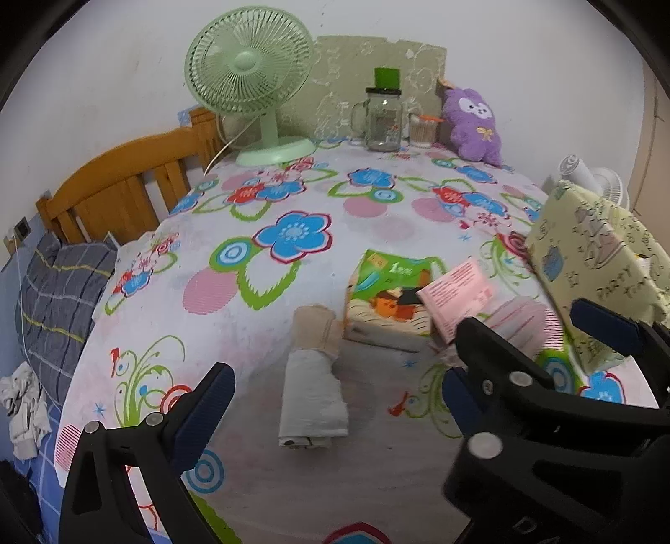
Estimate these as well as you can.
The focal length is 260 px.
The estimated width of the box at column 385, row 312 is 5 cm.
The scene depth at the box at column 385, row 312 is 16 cm.
